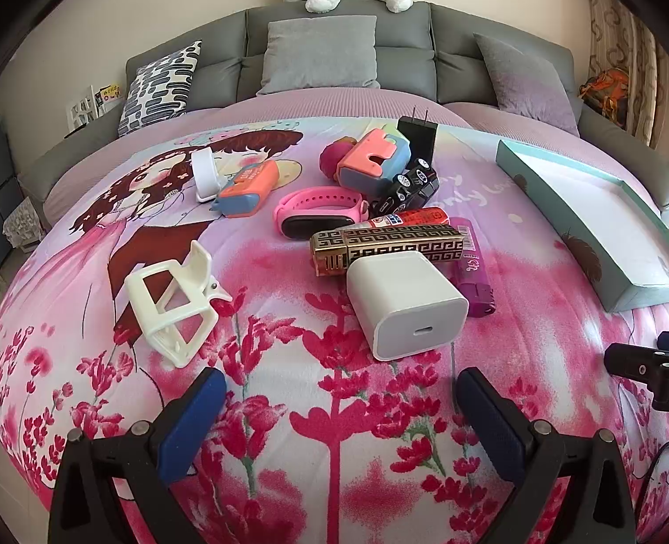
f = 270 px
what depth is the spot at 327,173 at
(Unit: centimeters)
The depth is 22.0 centimeters.
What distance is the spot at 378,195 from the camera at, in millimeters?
About 181 millimeters from the camera.
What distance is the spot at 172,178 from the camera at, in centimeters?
The depth is 26.6 centimeters.
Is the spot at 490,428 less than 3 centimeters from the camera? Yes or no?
no
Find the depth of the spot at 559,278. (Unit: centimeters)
Depth: 13.7 centimeters.
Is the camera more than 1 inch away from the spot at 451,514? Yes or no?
yes
